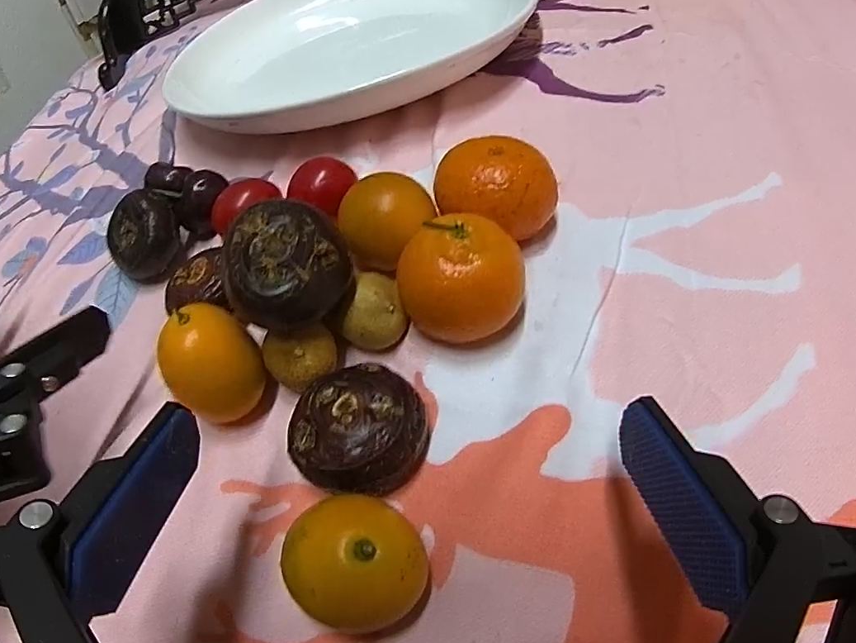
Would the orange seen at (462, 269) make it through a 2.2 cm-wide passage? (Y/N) N
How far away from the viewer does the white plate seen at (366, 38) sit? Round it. It's roughly 33 cm from the lens.
